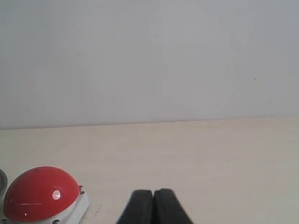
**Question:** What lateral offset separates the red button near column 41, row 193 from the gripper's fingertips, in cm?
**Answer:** My estimate is 12.5 cm to the left.

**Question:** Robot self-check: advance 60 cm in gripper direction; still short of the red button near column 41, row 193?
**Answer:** no

